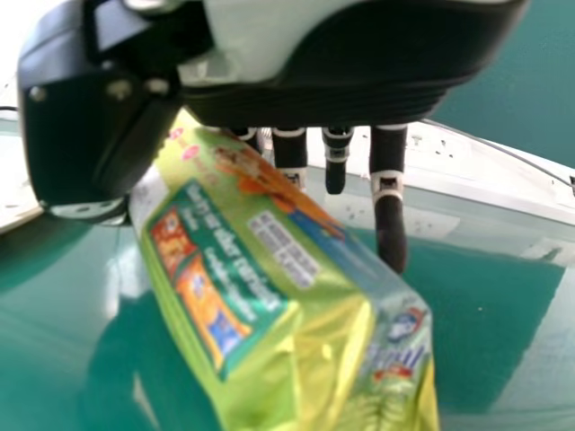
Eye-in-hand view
Query: Is the spot at pixel (491,111) nearer to the camera than the spot at pixel (445,209), or the other way round?
Result: The spot at pixel (445,209)
Query: Quick one: depth of the spot at pixel (473,281)?
Result: 19.0 cm
Query: Is the spot at pixel (518,142) less than 70 cm from the camera? (yes/no)
Result: Yes
Query: How far does the spot at pixel (465,116) lie from the point of view of this shot?
Result: 51.4 cm
